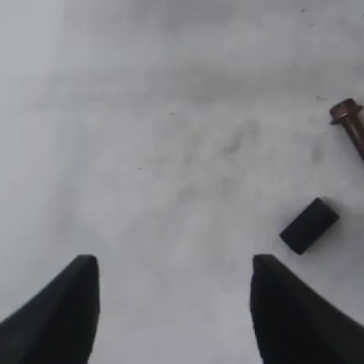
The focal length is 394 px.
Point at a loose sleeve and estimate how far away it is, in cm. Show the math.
Position in the image: (309, 226)
Opposite edges: (288, 247), (329, 206)
Apparent size = √((329 - 288)² + (247 - 206)²) = 58 px
True size ≈ 3.4 cm
Depth = focal length × true size / apparent size = 394 × 3.4 / 58 = 23.1 cm
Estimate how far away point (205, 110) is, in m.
0.286
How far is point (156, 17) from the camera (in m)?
0.309
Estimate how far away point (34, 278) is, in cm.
32.8
